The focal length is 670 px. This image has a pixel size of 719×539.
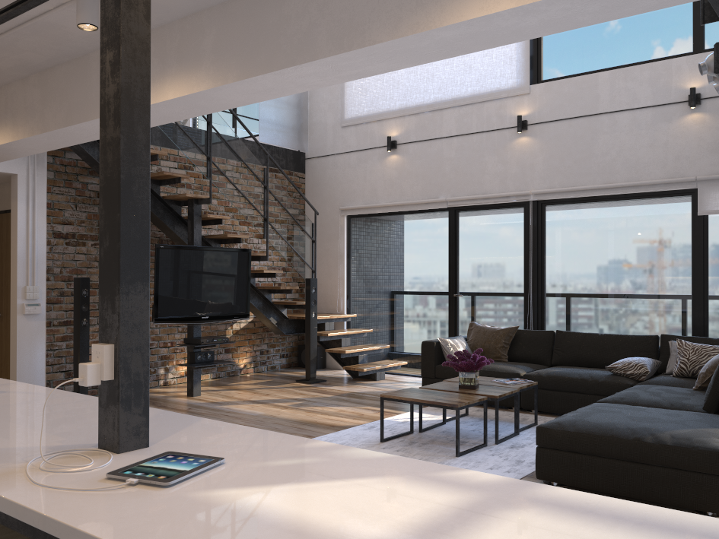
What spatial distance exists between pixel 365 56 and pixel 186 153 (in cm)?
380

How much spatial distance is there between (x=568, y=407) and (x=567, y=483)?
6.90 ft

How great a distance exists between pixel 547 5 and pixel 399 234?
5906 mm

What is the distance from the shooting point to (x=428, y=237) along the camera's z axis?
8.18 metres

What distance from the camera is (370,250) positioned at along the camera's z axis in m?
8.71

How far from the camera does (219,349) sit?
8091 mm

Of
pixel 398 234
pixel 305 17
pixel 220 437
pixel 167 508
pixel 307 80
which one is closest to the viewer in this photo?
pixel 167 508

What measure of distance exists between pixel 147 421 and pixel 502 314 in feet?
20.1

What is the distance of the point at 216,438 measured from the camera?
6.55 ft

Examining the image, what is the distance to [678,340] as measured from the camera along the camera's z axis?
5.75 m

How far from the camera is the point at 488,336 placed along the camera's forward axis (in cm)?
687

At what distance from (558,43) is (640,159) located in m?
1.59

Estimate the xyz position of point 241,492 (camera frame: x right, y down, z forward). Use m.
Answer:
(-0.26, 0.49, 1.49)

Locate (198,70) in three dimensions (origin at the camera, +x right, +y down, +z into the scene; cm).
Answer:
(-89, -110, 373)

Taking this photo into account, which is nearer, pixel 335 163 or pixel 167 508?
pixel 167 508

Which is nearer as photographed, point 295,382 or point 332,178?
point 295,382

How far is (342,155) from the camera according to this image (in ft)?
29.3

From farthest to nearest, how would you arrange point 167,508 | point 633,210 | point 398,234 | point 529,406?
point 398,234
point 633,210
point 529,406
point 167,508

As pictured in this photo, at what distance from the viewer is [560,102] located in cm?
714

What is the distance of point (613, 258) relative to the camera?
6.87 meters

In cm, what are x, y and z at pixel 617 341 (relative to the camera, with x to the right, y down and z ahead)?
(239, 67, 627)

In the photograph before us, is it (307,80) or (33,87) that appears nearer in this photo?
(307,80)

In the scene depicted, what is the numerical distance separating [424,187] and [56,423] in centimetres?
640
